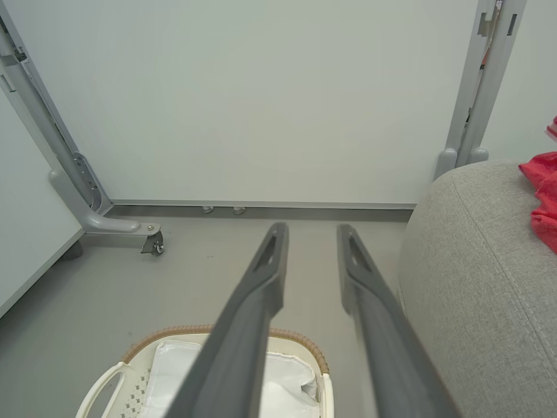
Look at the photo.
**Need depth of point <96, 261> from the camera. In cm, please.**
84.6 centimetres

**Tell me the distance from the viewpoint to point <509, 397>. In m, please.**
0.191 metres

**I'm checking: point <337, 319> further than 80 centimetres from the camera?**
no

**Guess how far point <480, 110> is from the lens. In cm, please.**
58.9 centimetres

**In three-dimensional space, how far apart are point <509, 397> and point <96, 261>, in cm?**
95.6 centimetres

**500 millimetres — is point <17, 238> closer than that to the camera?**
no

